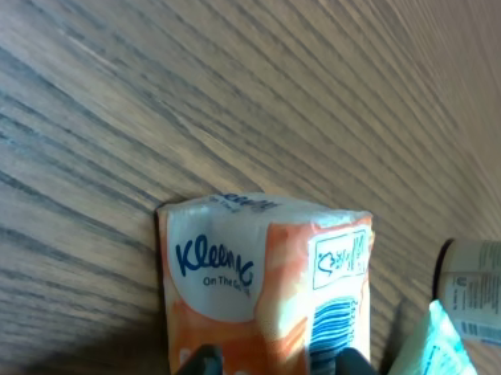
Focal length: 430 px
Prompt: If the robot moves its gripper to the right, does the gripper move away from the black-and-white barcode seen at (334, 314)?
Response: no

Prompt: Does the packet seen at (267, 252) fall outside a 1.3 centimeters band around the gripper's pointing axis? (Note: this means strictly more than that distance away.)
Response: yes

Prompt: Answer up or down. In the frame, which way is the packet from the black-and-white barcode?
Response: up

